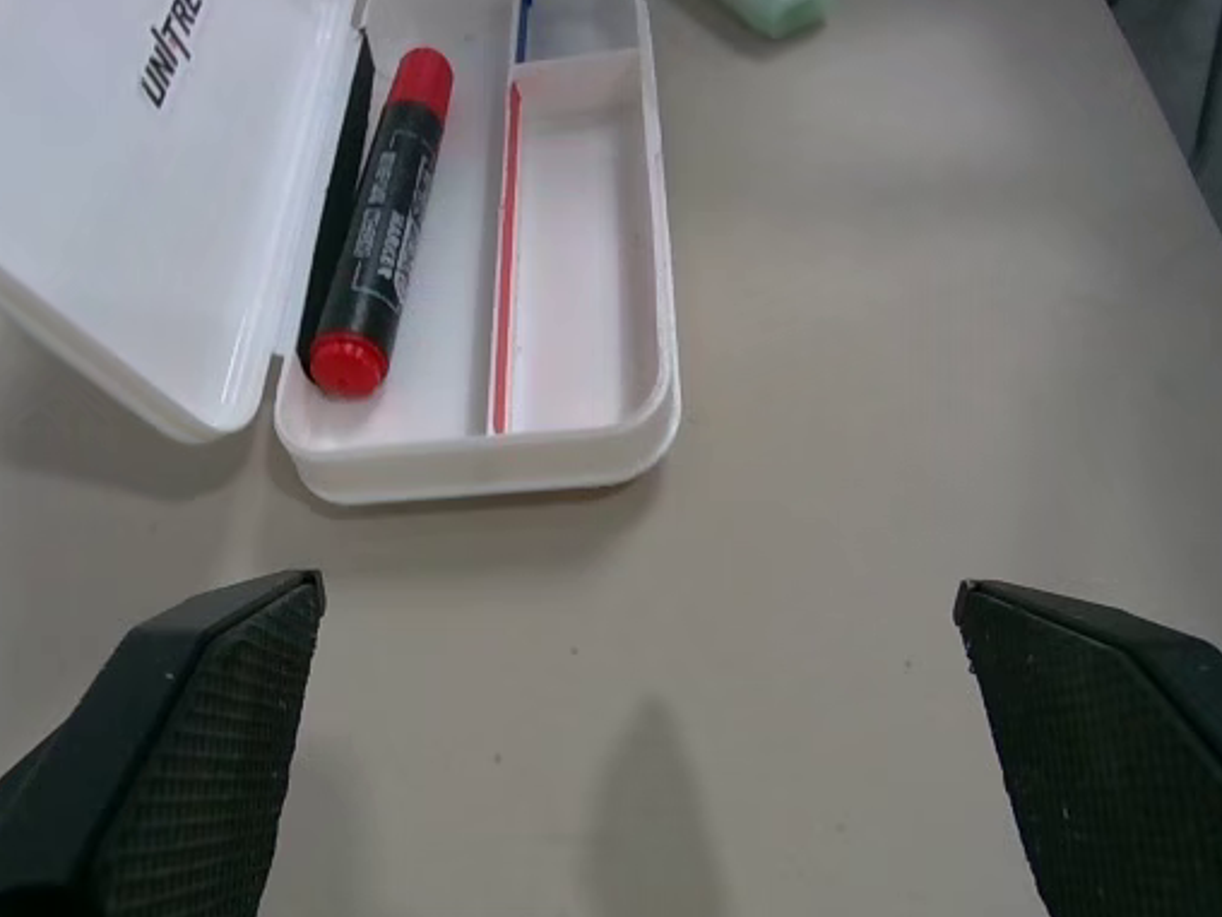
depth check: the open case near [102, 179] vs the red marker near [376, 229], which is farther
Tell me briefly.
The red marker lies farther out.
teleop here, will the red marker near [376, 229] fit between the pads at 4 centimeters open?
Yes.
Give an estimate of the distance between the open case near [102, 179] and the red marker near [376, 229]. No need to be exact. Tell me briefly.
Estimated: 6 centimeters.
